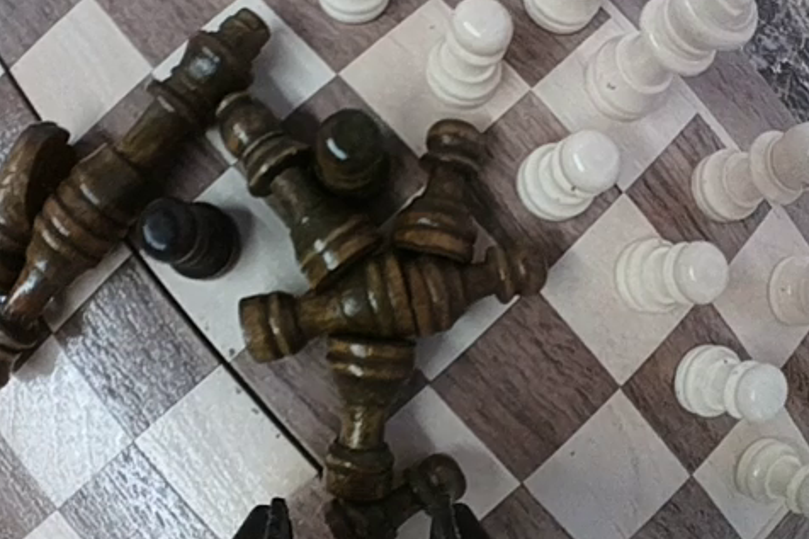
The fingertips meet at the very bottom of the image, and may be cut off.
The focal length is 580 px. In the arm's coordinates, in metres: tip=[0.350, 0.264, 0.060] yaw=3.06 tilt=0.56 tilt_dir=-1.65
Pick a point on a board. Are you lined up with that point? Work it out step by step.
Board: pixel (65, 504)
Spot straight below the gripper: (360, 513)
Error right in the picture ≈ -0.070 m
Error up in the picture ≈ -0.008 m
Picture right, in the arm's axes = (cos(yaw), sin(yaw)) = (cos(3.06), sin(3.06)) = (-0.997, 0.082)
Picture up, in the arm's axes = (-sin(yaw), cos(yaw)) = (-0.082, -0.997)
Move = error right · picture right + error up · picture up = -0.070 · (-0.997, 0.082) + (-0.008) · (-0.082, -0.997) = (0.070, 0.002) m
New position = tip + move = (0.350, 0.264) + (0.070, 0.002) = (0.420, 0.266) m
Length of the move = √(0.070² + 0.002²) = 0.070 m
Lined up (within 0.02 m)? 0.070 ≥ 0.02, so no
